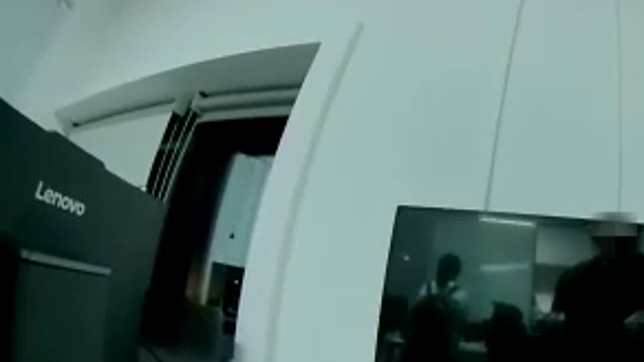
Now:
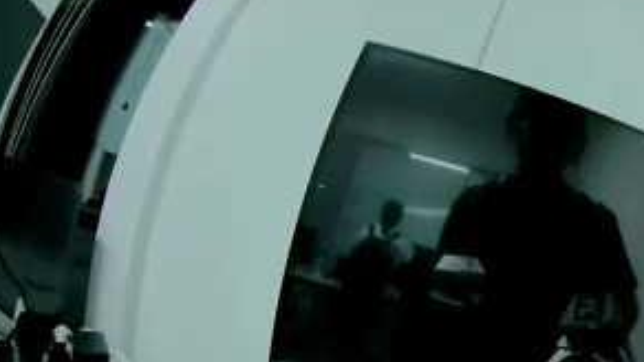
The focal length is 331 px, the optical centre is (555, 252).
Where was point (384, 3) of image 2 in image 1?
[412, 140]
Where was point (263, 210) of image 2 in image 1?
[357, 310]
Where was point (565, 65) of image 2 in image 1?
[560, 152]
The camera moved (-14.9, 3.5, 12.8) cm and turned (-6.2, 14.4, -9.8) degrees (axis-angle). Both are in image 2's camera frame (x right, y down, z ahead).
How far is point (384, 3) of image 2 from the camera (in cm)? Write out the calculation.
Match in image 1: (412, 140)
Lens distortion: too large to triangulate
Depth ≈ 47.8 cm
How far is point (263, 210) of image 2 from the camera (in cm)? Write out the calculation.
Match in image 1: (357, 310)
Lens distortion: too large to triangulate
Depth ≈ 39.7 cm
